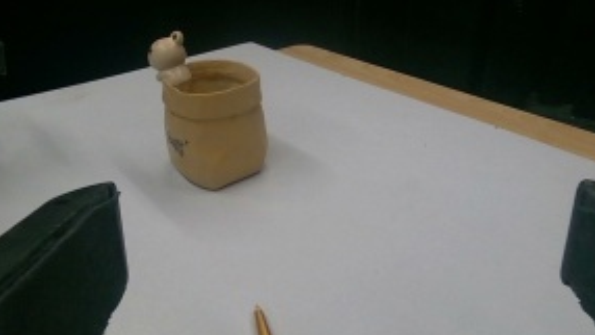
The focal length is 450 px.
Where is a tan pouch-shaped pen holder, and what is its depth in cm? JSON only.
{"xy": [215, 117], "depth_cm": 30.9}
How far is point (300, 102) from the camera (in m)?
0.477
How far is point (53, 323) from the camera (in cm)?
6.5
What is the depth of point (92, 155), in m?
0.391
